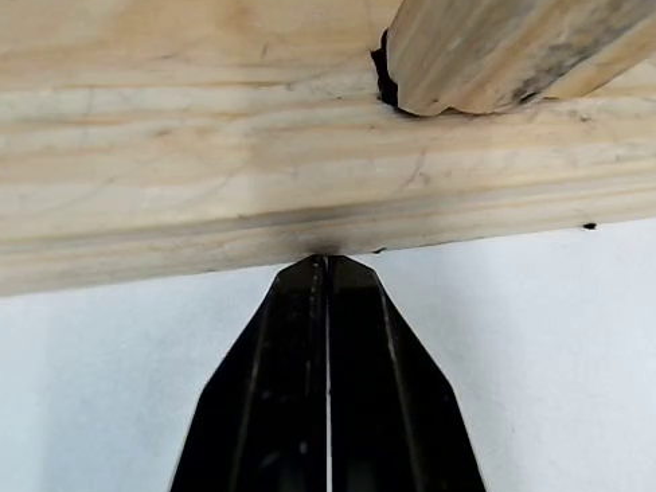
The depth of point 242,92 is 9.0 centimeters.
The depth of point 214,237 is 8.8 centimeters.
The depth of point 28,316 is 9.2 centimeters.
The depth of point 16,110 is 8.4 centimeters.
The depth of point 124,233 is 8.3 centimeters.
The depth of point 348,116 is 8.9 centimeters.
